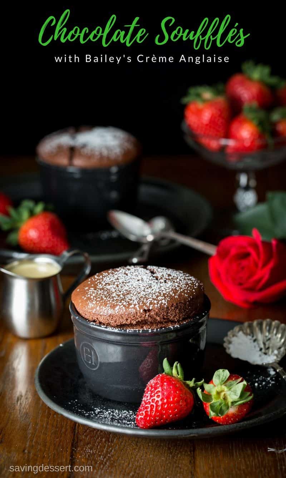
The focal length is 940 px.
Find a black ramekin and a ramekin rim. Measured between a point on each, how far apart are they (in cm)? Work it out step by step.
Black ramekin: at (135, 354), depth ≈ 63.4 cm
Ramekin rim: at (140, 330), depth ≈ 63.1 cm
Gap across the image ≈ 1.6 cm
Depth gap = 63.4 - 63.1 = 0.3 cm
Distance = √(gap across the image² + depth gap²) = √(1.6² + 0.3²) = 1.6 cm
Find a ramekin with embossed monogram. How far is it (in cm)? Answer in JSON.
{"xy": [137, 328], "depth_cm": 63.7}
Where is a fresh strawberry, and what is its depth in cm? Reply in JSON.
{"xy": [166, 398], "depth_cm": 60.6}
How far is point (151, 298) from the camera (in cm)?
64.4
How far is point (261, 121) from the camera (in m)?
0.990
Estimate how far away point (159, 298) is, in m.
0.643
